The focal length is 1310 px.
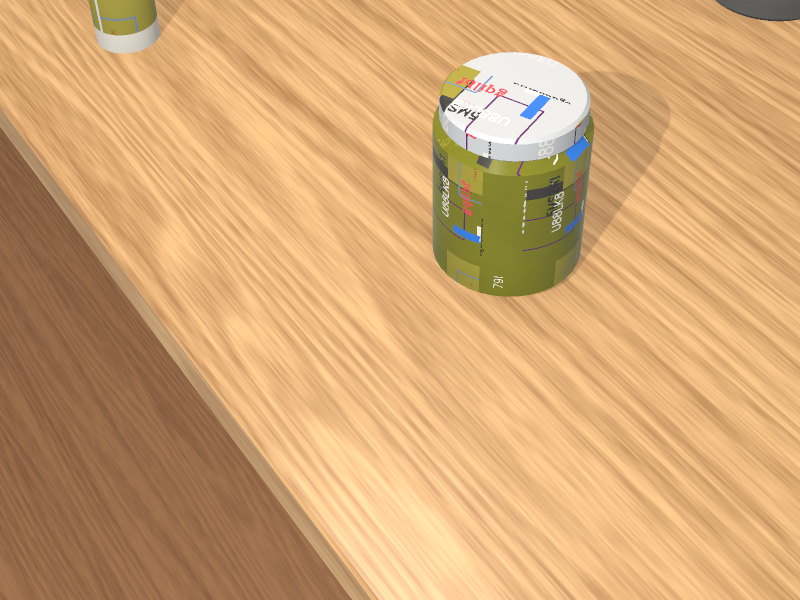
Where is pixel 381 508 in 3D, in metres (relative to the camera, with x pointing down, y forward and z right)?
(0.103, 0.649, -0.009)

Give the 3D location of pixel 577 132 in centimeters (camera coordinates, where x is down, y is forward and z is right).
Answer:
(-8.7, 68.2, 9.2)

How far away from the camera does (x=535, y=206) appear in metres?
0.695

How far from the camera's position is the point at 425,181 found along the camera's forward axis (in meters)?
0.822

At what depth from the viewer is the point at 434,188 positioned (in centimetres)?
73.0

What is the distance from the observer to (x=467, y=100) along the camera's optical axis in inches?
27.21

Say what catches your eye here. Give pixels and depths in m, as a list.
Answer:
- jar (510,173): 0.678 m

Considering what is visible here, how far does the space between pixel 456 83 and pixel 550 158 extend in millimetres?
67

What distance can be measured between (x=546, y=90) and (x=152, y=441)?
3.356 feet

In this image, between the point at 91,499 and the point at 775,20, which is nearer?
the point at 775,20

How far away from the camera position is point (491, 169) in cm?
68.0

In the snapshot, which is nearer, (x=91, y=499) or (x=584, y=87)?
(x=584, y=87)

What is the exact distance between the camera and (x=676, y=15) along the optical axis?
0.947m

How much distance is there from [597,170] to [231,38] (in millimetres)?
287

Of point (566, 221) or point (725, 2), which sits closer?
point (566, 221)

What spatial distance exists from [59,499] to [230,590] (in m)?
0.247

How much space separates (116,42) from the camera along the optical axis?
3.013 ft

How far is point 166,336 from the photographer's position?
74.9cm
